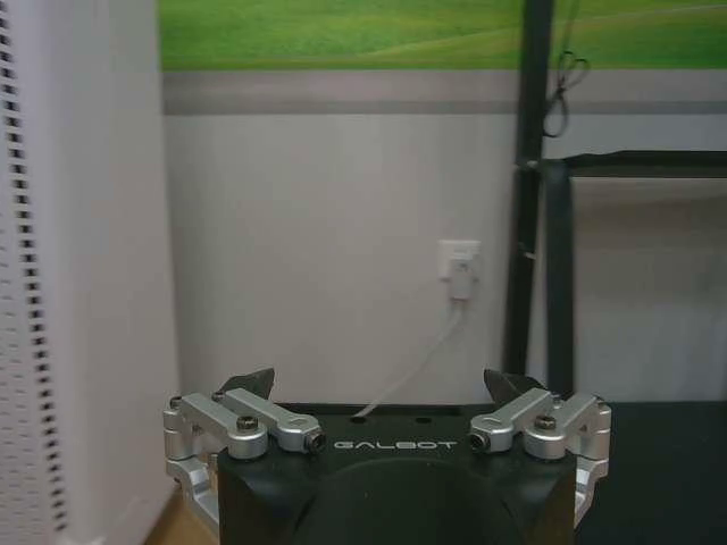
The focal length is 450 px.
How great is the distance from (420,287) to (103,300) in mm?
610

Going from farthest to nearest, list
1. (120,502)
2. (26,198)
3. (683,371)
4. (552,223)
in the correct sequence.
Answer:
1. (683,371)
2. (552,223)
3. (120,502)
4. (26,198)

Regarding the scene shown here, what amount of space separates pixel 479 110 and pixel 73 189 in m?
0.727

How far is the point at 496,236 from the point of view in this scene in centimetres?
92.5

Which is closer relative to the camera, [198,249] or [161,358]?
[161,358]

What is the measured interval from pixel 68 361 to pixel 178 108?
605 mm

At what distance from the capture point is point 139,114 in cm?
58.2

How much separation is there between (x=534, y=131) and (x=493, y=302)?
0.361 m

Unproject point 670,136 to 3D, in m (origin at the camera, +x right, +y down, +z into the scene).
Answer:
(0.627, -0.280, 0.887)

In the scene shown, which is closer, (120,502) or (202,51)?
(120,502)

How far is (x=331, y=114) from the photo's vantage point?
883 mm

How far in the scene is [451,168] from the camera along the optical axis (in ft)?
2.955

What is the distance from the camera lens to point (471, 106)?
0.879m

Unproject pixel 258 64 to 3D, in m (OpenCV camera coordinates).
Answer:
(-0.195, -0.416, 0.867)

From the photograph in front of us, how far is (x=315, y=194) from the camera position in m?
0.912

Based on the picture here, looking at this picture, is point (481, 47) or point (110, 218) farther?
point (481, 47)

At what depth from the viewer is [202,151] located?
0.898 m

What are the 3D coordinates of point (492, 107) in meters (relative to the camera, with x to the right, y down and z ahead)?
(0.266, -0.335, 0.879)

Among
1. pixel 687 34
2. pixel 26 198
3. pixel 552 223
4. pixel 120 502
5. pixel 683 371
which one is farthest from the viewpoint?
pixel 683 371

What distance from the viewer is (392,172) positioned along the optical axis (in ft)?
2.962

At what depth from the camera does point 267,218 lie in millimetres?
922

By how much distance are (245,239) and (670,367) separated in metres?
0.966

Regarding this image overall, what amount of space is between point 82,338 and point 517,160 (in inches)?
27.74
